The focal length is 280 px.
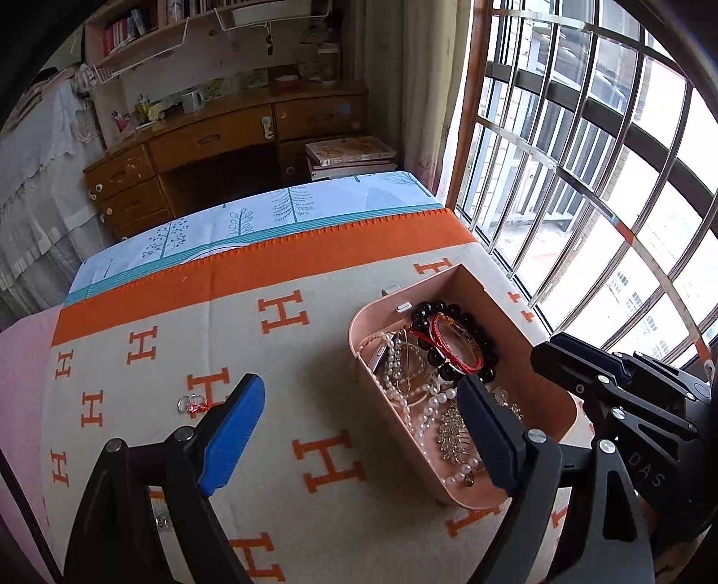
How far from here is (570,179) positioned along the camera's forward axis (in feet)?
1.414

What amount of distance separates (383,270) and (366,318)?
0.332 feet

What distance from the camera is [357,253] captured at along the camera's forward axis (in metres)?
0.320

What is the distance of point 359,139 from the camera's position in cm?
82.0

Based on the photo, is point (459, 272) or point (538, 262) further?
point (538, 262)

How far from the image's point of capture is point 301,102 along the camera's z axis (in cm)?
75.9

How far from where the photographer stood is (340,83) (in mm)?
874

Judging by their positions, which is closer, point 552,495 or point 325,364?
point 552,495

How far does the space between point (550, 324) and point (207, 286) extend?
81.2cm

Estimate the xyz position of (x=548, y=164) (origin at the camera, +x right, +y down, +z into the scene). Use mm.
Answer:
(454, -333, 476)

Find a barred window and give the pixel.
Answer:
(583,179)

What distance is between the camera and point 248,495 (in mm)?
164

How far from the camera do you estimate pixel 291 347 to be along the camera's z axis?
246 mm

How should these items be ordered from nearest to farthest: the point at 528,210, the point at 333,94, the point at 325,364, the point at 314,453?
the point at 314,453, the point at 325,364, the point at 333,94, the point at 528,210

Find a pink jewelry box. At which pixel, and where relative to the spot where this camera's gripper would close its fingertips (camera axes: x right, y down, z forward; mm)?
(482, 305), offset (115, -34, 104)

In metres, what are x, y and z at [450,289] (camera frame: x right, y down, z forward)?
(0.091, -0.015, 0.258)

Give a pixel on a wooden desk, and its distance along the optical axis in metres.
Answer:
(215, 148), 0.797 metres

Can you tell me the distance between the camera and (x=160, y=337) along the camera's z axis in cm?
24.6

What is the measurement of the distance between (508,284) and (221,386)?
326 mm

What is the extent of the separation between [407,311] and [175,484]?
22.4 cm
